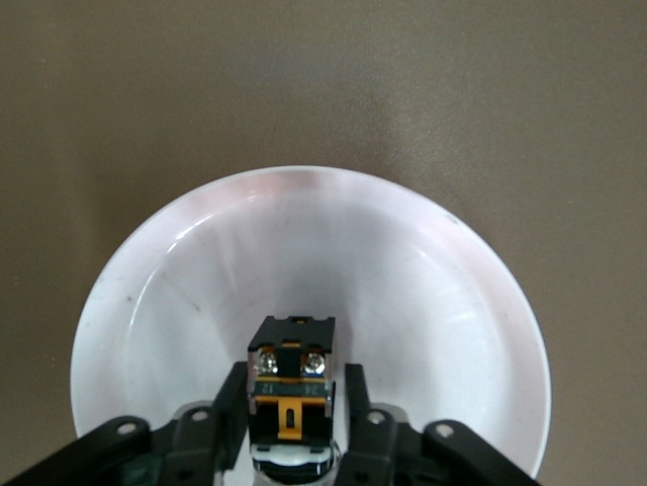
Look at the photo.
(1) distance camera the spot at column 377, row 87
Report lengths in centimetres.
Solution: 14.8 centimetres.
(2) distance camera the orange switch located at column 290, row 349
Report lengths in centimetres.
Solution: 13.5 centimetres.
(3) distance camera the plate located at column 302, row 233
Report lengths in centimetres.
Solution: 15.3 centimetres.
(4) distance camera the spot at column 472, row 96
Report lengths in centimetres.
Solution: 14.7 centimetres.
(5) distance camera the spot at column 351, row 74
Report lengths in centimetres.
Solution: 14.8 centimetres.
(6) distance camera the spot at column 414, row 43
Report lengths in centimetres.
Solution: 14.5 centimetres.
